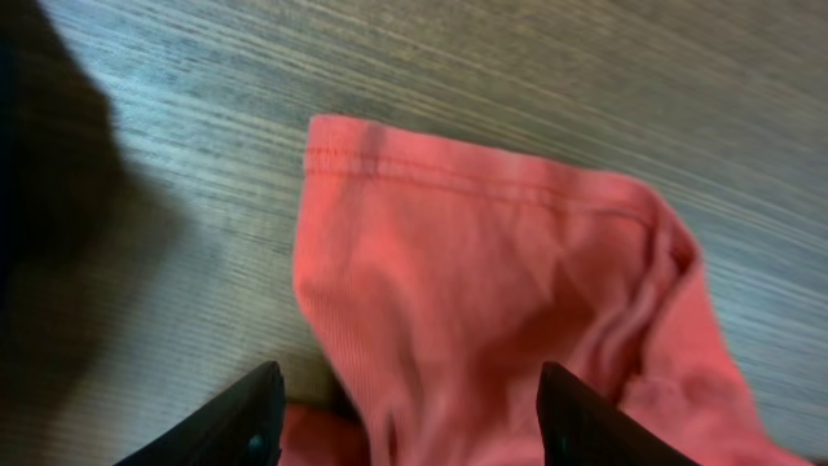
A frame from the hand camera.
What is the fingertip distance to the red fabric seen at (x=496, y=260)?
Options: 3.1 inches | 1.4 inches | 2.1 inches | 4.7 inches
2.1 inches

